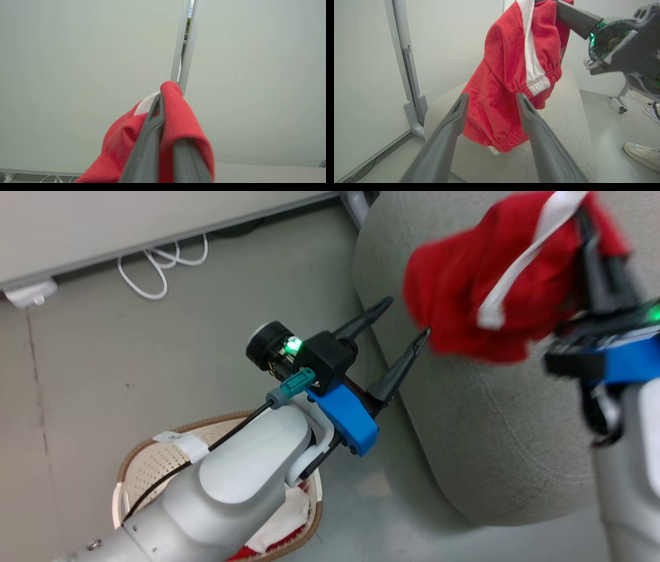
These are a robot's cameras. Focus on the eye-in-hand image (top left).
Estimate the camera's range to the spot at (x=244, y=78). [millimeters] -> Approximately 708 mm.
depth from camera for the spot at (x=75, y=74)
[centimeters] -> Approximately 60.8 cm.
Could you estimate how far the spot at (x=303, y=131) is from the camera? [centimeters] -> Approximately 84.1 cm.
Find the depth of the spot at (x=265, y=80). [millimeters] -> Approximately 725 mm.
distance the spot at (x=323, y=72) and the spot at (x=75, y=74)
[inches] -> Approximately 49.0 in.
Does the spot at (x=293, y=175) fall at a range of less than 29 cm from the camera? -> No.
